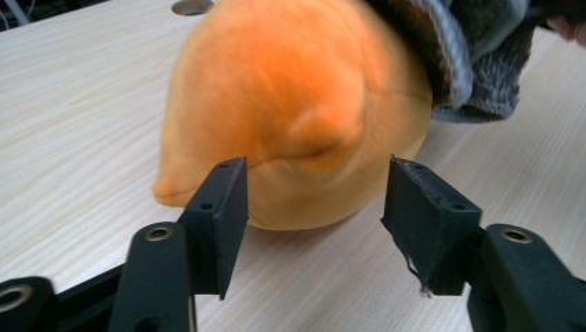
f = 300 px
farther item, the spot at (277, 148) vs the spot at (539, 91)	the spot at (539, 91)
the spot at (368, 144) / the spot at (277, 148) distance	4 cm
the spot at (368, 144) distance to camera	13 cm
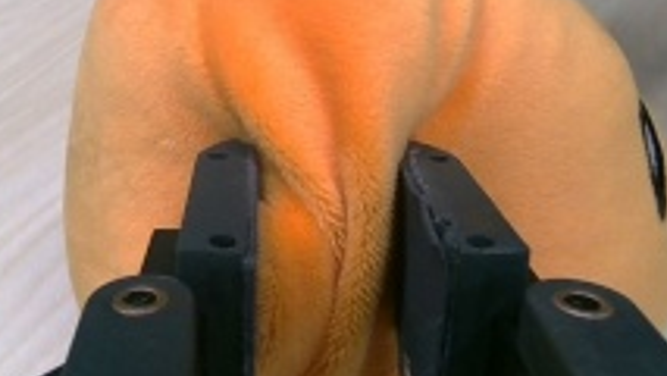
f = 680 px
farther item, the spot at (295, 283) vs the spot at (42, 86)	the spot at (42, 86)
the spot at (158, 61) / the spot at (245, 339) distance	6 cm
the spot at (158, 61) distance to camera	12 cm
